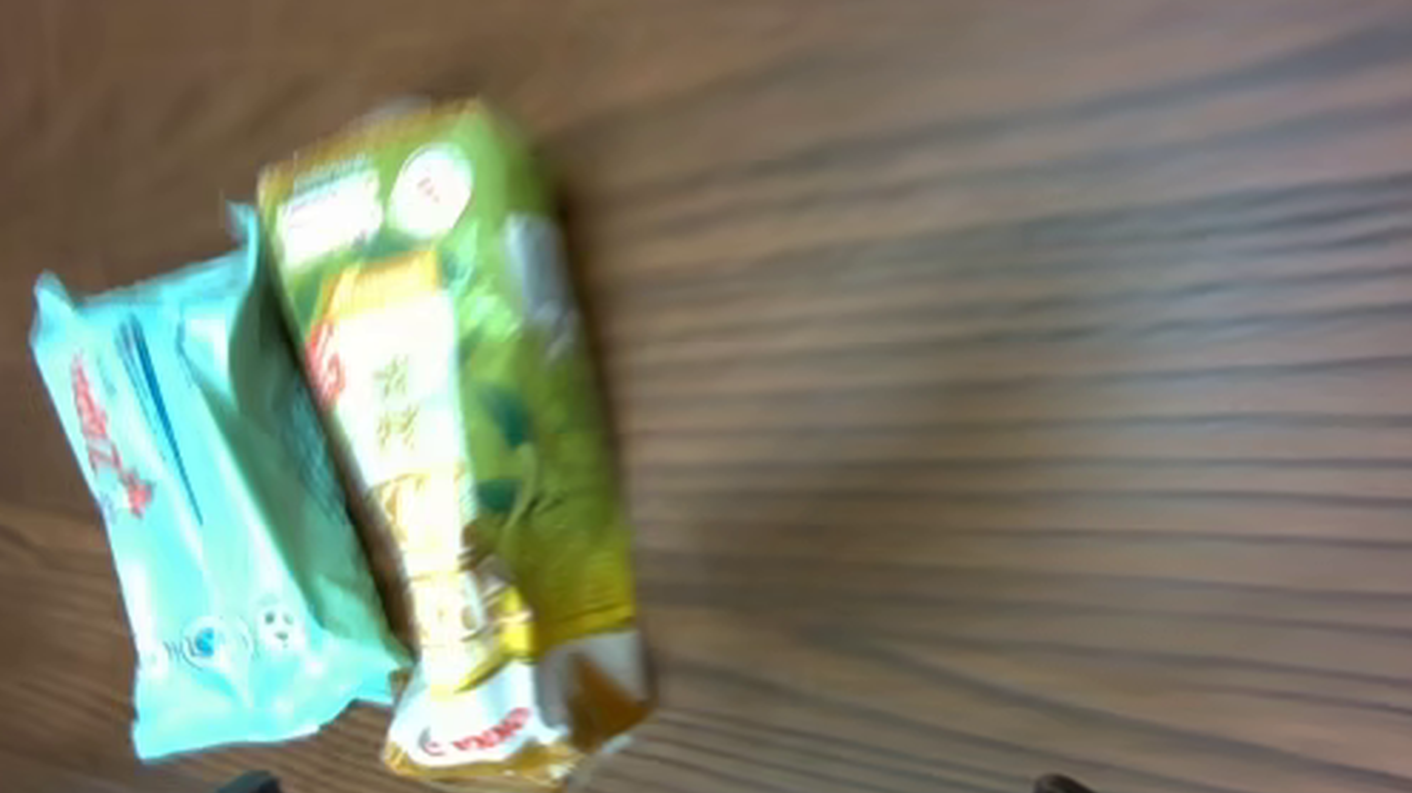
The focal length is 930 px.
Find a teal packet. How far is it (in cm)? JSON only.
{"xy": [186, 415], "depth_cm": 20.9}
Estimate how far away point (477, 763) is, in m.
0.175
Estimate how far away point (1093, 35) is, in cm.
17.1
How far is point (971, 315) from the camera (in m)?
0.182
